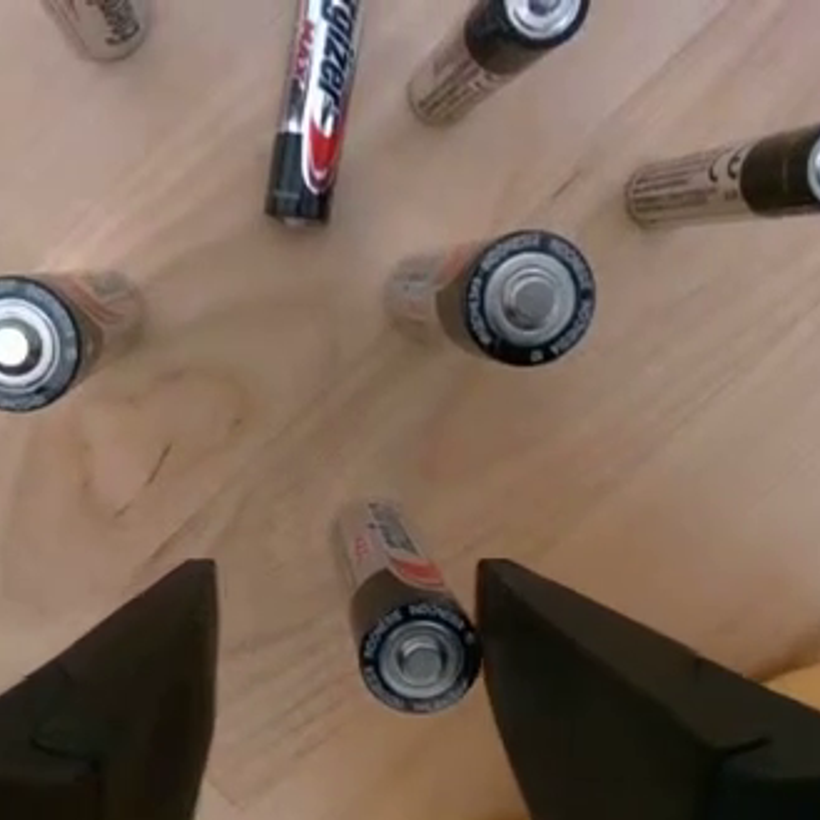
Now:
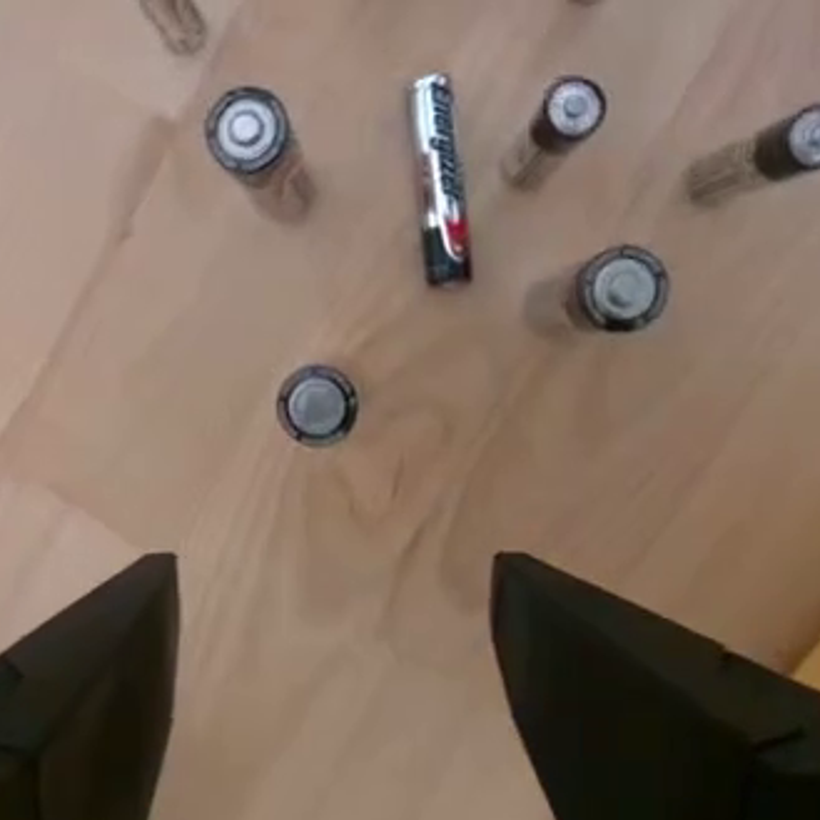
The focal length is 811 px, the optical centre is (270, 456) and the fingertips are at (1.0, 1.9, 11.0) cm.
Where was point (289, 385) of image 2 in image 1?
out of view
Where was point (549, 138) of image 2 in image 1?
[494, 42]
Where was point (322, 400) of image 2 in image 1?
[23, 336]
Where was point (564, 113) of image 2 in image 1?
[528, 6]
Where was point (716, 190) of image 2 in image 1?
[669, 208]
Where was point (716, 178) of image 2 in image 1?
[675, 190]
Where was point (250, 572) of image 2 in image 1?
out of view
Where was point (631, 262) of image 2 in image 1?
[552, 262]
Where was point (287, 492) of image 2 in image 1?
[1, 443]
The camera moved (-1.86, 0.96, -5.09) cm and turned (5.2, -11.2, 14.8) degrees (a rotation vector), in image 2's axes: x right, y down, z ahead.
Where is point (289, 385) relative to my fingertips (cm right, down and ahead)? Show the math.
In image 1: out of view, so can't triangulate
Depth ≈ 13.6 cm
Right of the camera = (x − centre x) × depth / focal length = (289 − 270) × 13.6 / 811 = 0.3 cm
Down from the camera = (y − centre y) × depth / focal length = (385 − 456) × 13.6 / 811 = -1.2 cm
From the fingertips = (right, down, depth) − fingertips = (0.3, -1.2, 13.6) − (1.0, 1.9, 11.0) = (-0.7, -3.1, 2.6) cm
Between the fingers? no
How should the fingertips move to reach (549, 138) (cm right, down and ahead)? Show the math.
In image 1: (494, 42)
Lens distortion: small
With the camera's turn undone = (494, 42) rotated by (-5.2, 11.2, -14.8) degrees = (550, 45)
Parallax in y = 45 − 138 = -93 px
Pixels from centre = 45 − 456 = -411 px
Depth = (focal length × move down − pixels from centre × move ahead) / parallax = (811 × 0.96 − (-411) × (-5.09)) / (-93) = (778.56 − 2091.99) / (-93) = -1313.43 / (-93) = 14.1 cm
Right of the camera = (x − centre x) × depth / focal length = (549 − 270) × 14.1 / 811 = 4.9 cm
Down from the camera = (y − centre y) × depth / focal length = (138 − 456) × 14.1 / 811 = -5.5 cm
From the fingertips = (right, down, depth) − fingertips = (4.9, -5.5, 14.1) − (1.0, 1.9, 11.0) = (3.9, -7.4, 3.1) cm
Between the fingers? no
